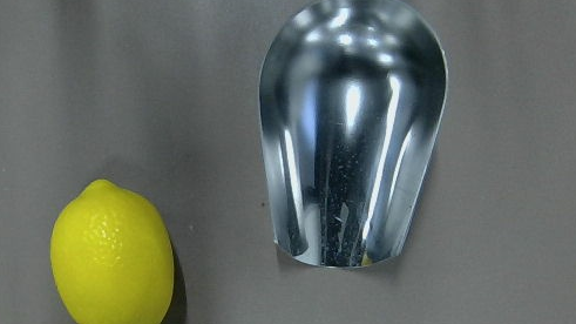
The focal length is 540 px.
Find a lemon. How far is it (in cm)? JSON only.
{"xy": [112, 250], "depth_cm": 27.4}
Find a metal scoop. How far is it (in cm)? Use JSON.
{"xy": [353, 80], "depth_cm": 28.3}
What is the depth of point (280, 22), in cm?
33.0
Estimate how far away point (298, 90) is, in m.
0.289
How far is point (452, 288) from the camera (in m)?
0.315
